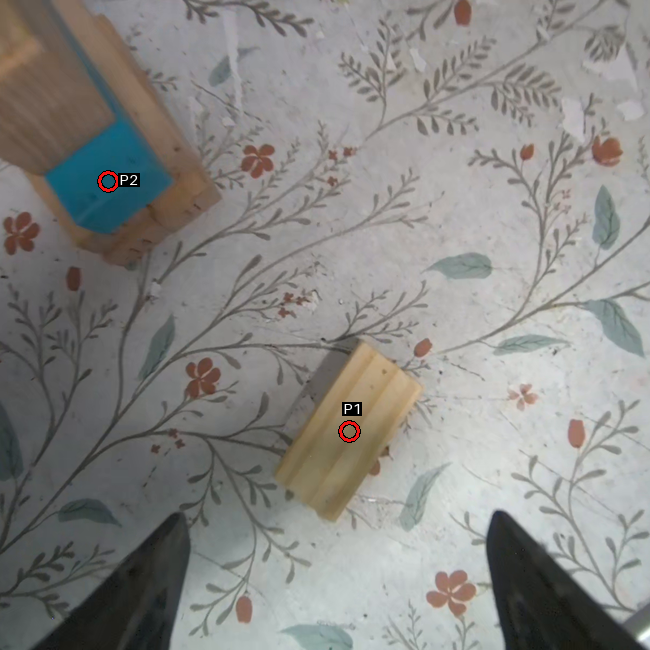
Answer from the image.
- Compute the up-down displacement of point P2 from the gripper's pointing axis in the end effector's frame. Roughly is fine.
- Jog 7 centimetres up.
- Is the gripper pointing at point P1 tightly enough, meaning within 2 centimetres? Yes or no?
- Yes.
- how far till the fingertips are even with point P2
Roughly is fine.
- 6 centimetres from the fingertips.
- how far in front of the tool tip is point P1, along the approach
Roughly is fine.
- Around 5 centimetres forward.
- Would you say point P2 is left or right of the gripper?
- The answer is left.
